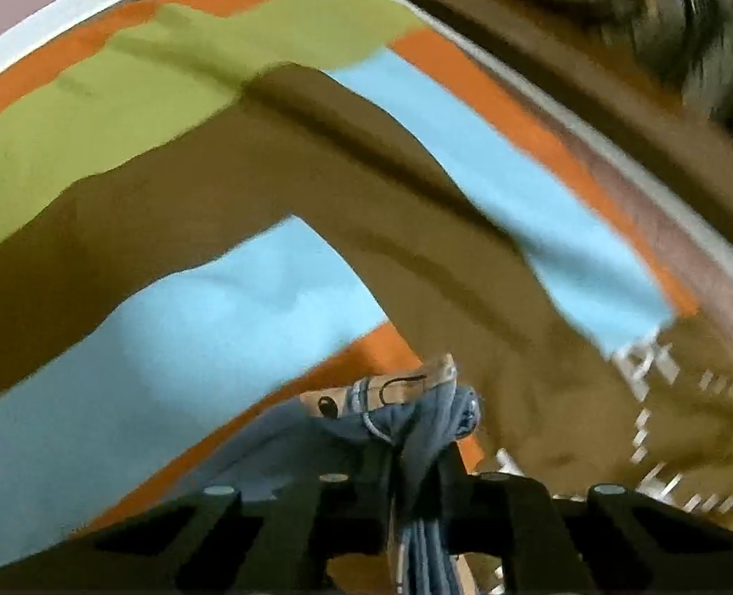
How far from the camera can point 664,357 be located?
0.216 m

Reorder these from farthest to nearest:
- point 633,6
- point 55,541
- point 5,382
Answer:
1. point 633,6
2. point 5,382
3. point 55,541

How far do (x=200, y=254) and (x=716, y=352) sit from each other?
23.8cm

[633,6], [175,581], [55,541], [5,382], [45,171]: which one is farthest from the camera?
[633,6]

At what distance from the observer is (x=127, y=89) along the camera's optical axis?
0.228m

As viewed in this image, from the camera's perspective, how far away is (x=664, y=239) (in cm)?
27.1

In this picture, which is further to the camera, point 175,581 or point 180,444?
point 180,444

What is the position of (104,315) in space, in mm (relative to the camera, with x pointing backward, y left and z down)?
(-187, 101, 6)

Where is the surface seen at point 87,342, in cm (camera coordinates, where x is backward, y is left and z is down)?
(-18.1, 10.6, 1.6)

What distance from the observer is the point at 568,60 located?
29.9cm

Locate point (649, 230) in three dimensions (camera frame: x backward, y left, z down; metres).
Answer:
(-0.272, -0.160, -0.040)

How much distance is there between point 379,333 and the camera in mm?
204

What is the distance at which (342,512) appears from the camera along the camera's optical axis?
0.087 meters

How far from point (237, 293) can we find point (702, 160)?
11.34 inches

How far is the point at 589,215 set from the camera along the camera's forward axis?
8.61 inches

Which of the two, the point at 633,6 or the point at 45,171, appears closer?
the point at 45,171

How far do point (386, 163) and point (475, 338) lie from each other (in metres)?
0.083

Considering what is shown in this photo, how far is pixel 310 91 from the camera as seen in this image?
22.3 cm

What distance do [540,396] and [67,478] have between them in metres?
0.185

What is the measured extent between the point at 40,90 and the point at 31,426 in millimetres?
172

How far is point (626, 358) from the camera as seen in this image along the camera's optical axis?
0.708 ft

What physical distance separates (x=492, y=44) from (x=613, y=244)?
0.567 ft

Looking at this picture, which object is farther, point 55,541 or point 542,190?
point 542,190
